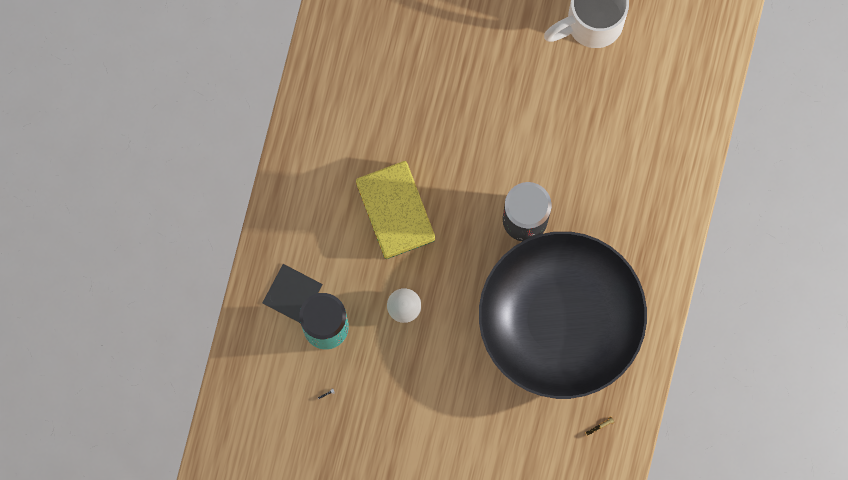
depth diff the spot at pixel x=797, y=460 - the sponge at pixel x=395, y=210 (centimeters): 88
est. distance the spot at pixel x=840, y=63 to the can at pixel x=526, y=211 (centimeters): 118
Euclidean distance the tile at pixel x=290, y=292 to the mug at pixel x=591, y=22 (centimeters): 48
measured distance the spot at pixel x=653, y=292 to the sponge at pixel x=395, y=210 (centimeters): 32
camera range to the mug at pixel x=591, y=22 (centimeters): 430
